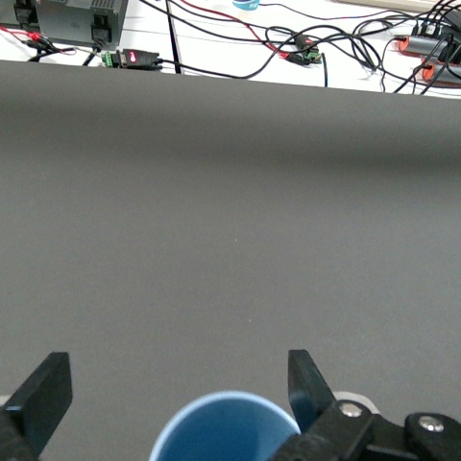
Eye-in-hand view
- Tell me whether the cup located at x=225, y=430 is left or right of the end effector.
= right
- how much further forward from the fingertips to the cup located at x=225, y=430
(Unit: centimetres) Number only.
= 1.5
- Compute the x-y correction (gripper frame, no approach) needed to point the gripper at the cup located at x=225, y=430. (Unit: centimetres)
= right: 2.0 / down: 3.6
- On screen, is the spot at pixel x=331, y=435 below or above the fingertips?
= below
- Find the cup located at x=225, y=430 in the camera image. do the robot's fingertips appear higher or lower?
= higher
